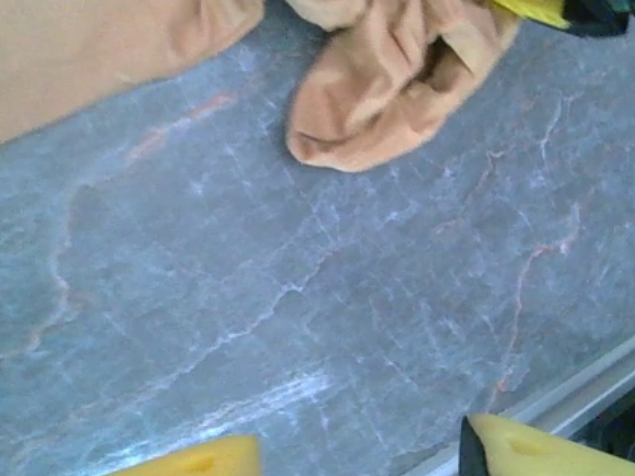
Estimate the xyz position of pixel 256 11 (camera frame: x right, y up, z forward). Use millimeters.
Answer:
(-25, 94, 246)

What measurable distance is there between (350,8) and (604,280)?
256 mm

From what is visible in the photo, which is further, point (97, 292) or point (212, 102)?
point (212, 102)

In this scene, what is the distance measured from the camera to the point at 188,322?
23.6cm

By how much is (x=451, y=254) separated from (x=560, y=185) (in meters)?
0.102

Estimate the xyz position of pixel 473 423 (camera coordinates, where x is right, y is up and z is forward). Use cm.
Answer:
(2.2, -2.6, 8.4)

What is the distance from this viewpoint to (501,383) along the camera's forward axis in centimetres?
32.8

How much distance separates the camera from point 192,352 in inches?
9.34

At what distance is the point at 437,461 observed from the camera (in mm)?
300

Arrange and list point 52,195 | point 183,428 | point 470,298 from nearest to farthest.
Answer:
1. point 52,195
2. point 183,428
3. point 470,298

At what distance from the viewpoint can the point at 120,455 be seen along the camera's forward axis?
223 mm

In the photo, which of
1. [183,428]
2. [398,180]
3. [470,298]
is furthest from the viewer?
[470,298]

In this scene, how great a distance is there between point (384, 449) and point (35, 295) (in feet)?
0.561

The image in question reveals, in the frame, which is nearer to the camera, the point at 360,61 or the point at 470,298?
the point at 360,61

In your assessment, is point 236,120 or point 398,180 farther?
point 398,180

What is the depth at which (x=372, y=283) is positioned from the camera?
0.928ft

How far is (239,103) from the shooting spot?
24.8cm

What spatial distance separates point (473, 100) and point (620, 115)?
0.144 meters

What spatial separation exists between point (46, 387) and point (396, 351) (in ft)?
0.506

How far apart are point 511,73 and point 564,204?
0.089 meters

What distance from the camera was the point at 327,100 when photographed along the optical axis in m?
0.262

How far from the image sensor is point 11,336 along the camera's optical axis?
20.5 cm

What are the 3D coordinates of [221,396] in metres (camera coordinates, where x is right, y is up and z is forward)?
(-0.038, -0.064, 0.243)
